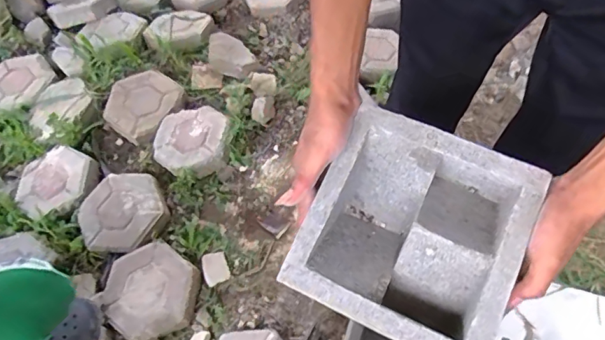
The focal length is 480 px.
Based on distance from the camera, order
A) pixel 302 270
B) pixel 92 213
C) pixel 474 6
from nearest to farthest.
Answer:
pixel 302 270
pixel 474 6
pixel 92 213

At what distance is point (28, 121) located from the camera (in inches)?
52.63

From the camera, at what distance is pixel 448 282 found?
461 millimetres

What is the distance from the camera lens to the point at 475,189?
1.686 feet

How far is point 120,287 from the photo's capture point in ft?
3.650

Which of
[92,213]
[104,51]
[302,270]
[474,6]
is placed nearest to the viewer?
[302,270]

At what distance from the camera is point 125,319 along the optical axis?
1077 mm

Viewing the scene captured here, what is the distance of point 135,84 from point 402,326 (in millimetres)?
1156

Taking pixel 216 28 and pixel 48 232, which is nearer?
pixel 48 232

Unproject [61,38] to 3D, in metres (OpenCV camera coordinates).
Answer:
(-0.763, -0.418, 1.539)

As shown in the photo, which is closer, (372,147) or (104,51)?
(372,147)

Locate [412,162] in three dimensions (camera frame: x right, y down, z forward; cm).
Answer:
(11.3, -0.8, 48.8)

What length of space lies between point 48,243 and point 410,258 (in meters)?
1.013

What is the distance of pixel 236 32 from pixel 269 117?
1.379ft

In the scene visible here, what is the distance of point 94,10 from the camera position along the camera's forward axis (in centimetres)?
158.8

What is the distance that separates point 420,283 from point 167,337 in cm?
77.6

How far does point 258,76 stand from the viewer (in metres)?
1.396

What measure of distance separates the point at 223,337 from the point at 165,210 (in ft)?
1.112

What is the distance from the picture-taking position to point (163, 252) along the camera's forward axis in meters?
1.141

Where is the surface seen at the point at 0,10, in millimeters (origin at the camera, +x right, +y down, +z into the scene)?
(-980, -521, 1583)

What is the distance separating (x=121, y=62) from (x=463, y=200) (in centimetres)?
122.0

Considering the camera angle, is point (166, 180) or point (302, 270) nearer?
point (302, 270)

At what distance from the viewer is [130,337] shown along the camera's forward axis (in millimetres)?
1066
